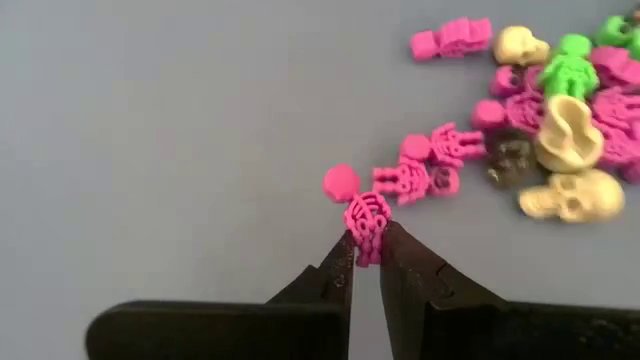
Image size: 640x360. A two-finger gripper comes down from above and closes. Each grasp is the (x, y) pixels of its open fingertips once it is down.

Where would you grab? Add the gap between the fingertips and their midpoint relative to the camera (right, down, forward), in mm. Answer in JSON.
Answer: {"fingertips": [[439, 17], [452, 76]], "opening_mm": 33, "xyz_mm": [58, -65, 153]}

